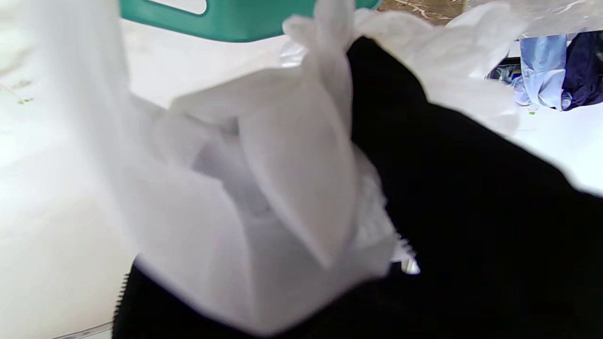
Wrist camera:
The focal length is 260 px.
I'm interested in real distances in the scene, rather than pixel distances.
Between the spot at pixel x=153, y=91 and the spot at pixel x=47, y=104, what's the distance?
Approximately 138mm

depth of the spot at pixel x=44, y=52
Approximately 336mm

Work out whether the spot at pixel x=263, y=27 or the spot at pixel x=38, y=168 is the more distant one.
The spot at pixel x=38, y=168

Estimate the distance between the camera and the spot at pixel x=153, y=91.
Approximately 428mm

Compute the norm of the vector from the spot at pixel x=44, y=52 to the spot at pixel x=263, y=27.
Approximately 297mm

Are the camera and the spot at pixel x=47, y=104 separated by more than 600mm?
No

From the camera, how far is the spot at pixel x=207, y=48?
Approximately 462mm

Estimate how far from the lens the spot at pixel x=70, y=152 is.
Approximately 382mm

